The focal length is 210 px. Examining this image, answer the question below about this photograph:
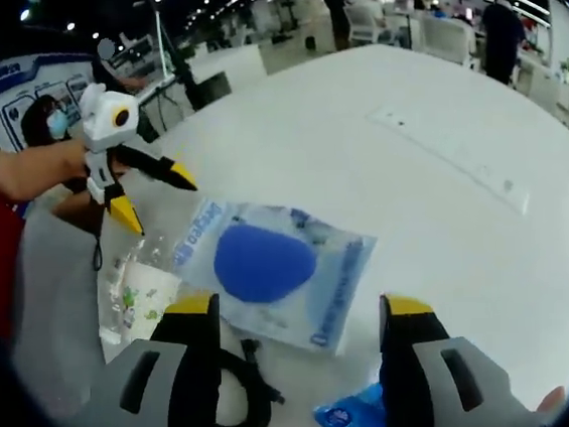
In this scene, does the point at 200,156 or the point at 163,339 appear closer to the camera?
the point at 163,339

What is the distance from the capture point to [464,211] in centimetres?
17.4

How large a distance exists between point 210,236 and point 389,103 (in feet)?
1.26

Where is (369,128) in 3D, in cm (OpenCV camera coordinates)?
(13.3, -13.4, 30.0)

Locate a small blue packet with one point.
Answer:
(347,424)

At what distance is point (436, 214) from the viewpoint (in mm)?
186

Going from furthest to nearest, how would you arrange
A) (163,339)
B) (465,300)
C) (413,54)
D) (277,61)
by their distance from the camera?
(277,61)
(413,54)
(465,300)
(163,339)

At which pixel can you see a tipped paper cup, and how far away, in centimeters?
(141, 298), 15.7 centimeters

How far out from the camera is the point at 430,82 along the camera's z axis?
1.199 ft

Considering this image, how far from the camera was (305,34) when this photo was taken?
3.35 m

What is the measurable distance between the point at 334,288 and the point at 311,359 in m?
0.07

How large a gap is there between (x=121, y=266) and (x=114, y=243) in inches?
6.77

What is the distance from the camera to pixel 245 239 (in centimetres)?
22.1

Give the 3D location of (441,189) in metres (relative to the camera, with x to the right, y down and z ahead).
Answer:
(0.183, -0.026, 0.200)

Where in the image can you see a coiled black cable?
[241, 399]

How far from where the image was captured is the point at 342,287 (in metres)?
0.15

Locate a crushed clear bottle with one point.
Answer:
[136,256]

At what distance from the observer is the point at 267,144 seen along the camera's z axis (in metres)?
0.34

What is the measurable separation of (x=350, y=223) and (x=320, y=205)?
0.134ft

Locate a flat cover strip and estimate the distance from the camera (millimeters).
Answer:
(458, 157), 216 millimeters

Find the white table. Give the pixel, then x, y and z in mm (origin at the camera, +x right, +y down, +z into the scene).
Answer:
[423, 197], at (154, -16, 202)

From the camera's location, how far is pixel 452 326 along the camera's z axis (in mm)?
119

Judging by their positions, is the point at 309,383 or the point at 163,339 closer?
the point at 163,339
